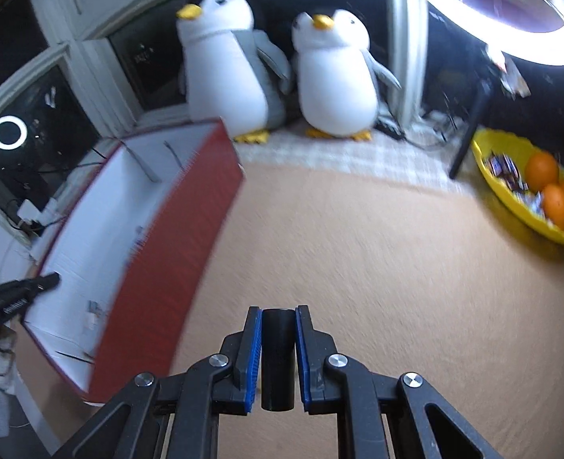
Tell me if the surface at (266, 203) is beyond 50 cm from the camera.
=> no
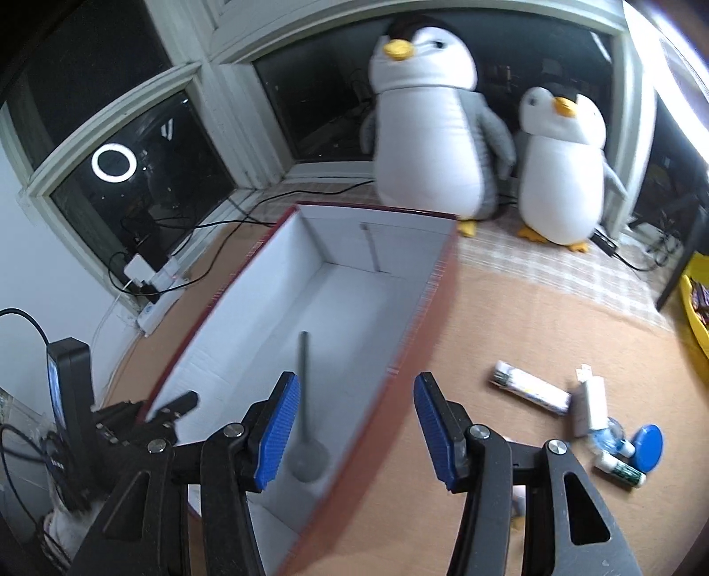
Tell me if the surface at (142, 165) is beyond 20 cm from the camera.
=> yes
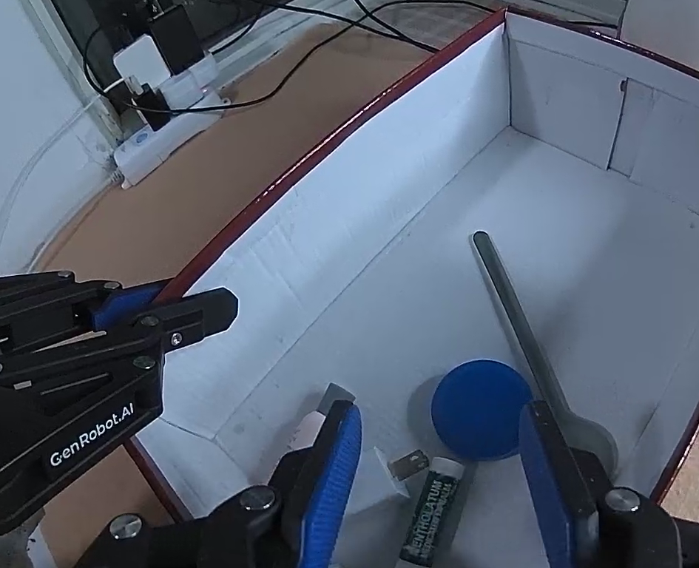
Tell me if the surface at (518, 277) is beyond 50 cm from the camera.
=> no
